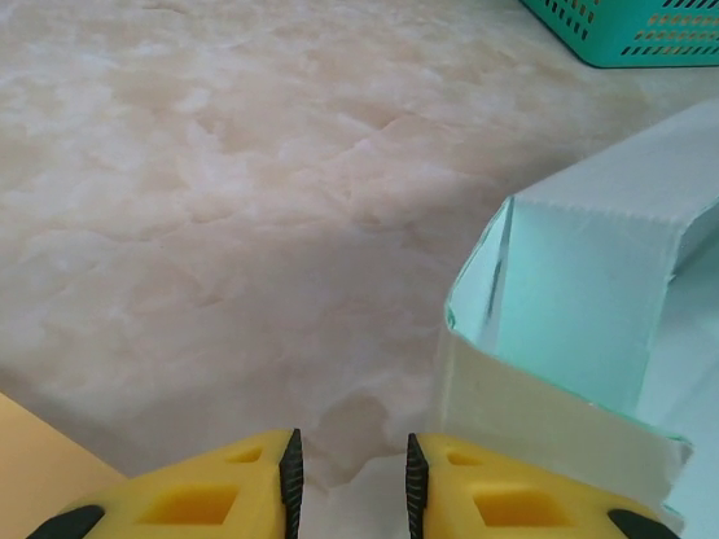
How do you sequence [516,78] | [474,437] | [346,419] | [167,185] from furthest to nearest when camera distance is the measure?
[516,78]
[167,185]
[346,419]
[474,437]

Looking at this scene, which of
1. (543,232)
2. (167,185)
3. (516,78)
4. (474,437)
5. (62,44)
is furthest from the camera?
(516,78)

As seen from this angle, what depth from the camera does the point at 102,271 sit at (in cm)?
20.3

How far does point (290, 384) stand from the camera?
0.617 ft

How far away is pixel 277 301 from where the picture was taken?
20.9 centimetres

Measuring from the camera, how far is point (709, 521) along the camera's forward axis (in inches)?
6.95

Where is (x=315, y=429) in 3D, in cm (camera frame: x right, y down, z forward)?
(-1.6, 5.6, 17.9)

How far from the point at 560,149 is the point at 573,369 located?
0.762 ft

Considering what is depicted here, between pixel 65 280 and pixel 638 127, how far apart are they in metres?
0.36

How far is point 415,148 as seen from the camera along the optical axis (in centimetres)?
29.0

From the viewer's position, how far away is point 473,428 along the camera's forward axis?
9.2 centimetres

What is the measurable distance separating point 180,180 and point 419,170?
0.406 ft

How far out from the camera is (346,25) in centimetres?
36.6

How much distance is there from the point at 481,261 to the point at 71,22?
1.046 ft

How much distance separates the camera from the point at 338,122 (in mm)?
292

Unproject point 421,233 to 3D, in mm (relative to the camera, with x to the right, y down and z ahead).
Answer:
(30, -17, 249)

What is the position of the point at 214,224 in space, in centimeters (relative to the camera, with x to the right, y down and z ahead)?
(-6.5, -2.0, 22.9)

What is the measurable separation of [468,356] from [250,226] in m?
0.16

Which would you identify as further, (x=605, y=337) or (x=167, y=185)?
(x=167, y=185)

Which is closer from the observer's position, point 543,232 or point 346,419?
point 543,232

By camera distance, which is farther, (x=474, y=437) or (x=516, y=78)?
(x=516, y=78)

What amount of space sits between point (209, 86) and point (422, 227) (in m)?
0.15

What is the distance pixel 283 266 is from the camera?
221mm
